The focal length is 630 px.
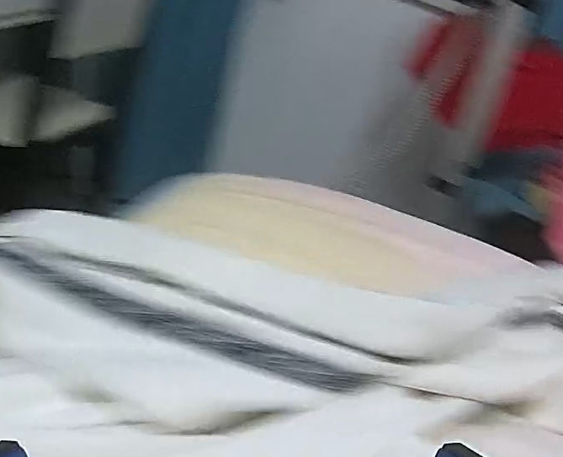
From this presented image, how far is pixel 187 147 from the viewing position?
76.10 inches

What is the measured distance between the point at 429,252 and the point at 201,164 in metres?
1.397

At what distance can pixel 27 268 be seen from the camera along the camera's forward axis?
16.47 inches

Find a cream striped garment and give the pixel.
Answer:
[228,317]

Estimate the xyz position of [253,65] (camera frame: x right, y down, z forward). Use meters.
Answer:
(-0.078, -0.498, 1.896)

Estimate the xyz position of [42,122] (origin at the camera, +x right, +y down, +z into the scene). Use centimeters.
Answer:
(-54.6, -25.5, 139.2)

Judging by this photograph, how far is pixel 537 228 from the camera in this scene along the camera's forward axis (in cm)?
136.3

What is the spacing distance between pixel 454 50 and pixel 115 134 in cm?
87.6

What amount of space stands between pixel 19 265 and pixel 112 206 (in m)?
1.640

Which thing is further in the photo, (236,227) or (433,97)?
(433,97)

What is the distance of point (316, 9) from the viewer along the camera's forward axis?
177.4 centimetres

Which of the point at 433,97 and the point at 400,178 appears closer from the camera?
the point at 433,97

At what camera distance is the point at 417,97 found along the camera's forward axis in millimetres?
1776

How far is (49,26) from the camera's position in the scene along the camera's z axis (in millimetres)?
1155

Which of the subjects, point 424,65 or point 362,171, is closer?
point 424,65

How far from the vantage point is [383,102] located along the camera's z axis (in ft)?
5.950

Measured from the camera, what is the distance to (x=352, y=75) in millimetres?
1811

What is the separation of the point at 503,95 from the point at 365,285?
966 mm
